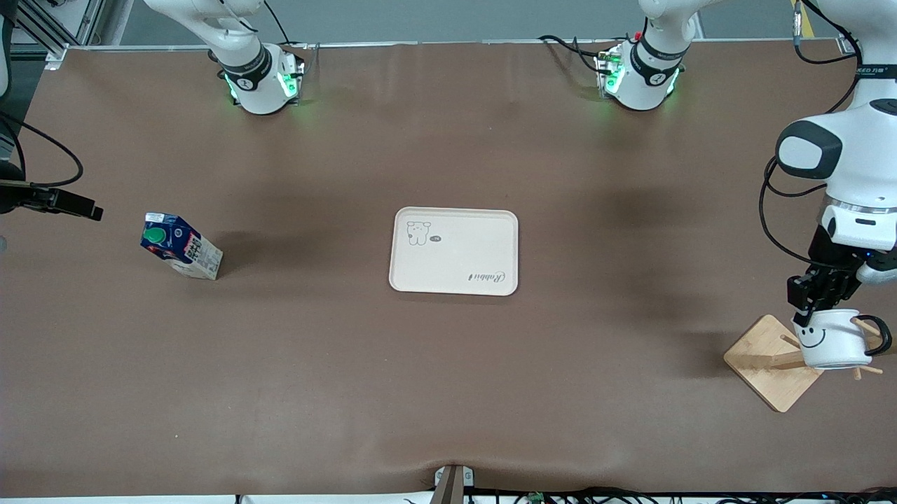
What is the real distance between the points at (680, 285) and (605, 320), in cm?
20.5
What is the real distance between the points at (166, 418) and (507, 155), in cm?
101.5
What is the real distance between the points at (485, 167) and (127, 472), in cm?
106.4
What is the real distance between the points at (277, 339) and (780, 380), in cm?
111.5
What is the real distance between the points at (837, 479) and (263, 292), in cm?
129.1
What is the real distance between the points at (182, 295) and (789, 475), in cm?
138.8
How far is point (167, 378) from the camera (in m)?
1.04
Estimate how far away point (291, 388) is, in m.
1.03
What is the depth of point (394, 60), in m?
1.33
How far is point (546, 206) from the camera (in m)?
1.17
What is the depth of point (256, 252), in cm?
114.3
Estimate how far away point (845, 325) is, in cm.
74.8
